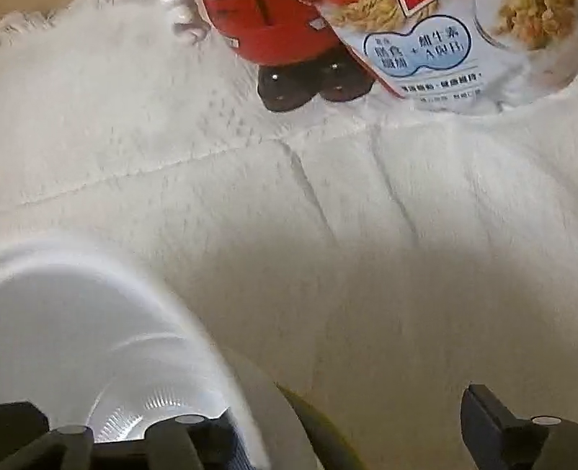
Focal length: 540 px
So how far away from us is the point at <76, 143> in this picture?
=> 43.6 centimeters
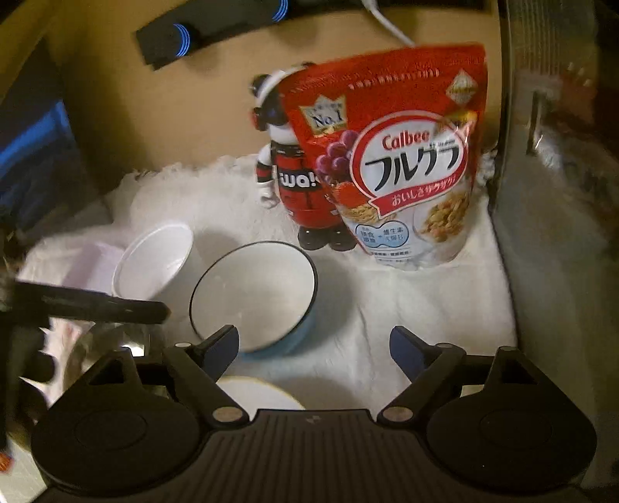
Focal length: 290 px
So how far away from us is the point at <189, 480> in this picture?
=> 3.5 centimeters
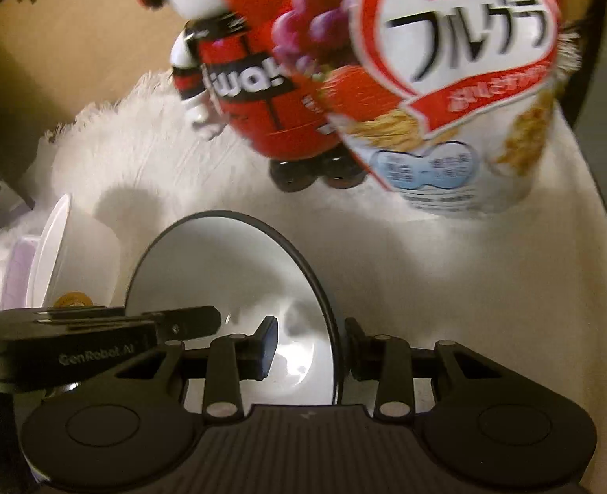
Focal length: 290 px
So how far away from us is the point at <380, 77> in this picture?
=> 11.2 centimeters
